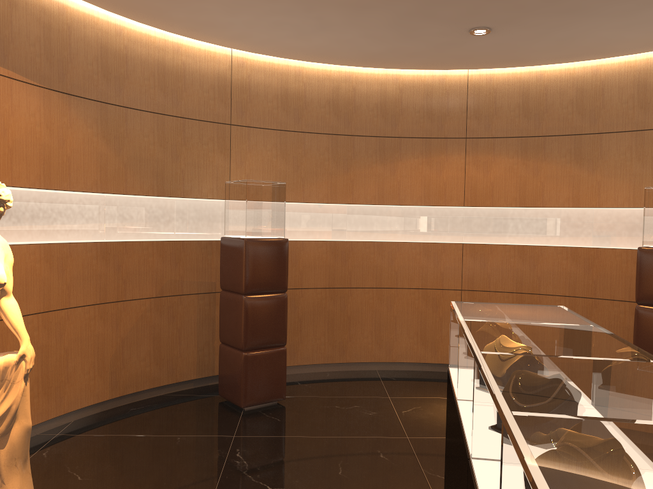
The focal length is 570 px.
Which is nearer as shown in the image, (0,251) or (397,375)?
(0,251)

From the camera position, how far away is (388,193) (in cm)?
622

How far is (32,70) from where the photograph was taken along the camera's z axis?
4.06 meters

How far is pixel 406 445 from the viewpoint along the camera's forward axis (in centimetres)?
421

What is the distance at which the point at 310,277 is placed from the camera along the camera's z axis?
20.0ft

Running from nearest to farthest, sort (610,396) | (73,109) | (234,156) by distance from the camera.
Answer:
1. (610,396)
2. (73,109)
3. (234,156)

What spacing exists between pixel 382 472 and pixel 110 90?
3.66m

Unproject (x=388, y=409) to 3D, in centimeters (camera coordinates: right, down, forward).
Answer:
(55, 147, 501)

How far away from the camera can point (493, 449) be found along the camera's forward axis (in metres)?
1.43

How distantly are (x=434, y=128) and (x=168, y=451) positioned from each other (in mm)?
4197

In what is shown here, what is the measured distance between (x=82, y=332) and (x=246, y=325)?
131 centimetres

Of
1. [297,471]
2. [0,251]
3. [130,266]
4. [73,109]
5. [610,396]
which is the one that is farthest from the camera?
[130,266]

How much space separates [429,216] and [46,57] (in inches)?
156

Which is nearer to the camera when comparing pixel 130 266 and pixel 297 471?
pixel 297 471

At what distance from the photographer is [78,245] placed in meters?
4.49

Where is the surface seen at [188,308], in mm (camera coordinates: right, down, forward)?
(-1318, 612, 5398)

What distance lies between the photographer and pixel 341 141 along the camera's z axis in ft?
20.1

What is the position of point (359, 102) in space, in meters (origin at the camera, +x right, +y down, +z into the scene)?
(0.36, -1.55, 6.14)

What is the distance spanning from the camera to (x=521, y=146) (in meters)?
6.01

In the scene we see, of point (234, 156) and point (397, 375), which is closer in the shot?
point (234, 156)

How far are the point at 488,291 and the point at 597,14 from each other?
2.91 metres

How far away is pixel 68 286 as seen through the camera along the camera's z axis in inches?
174

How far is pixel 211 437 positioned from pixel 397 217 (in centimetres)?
312
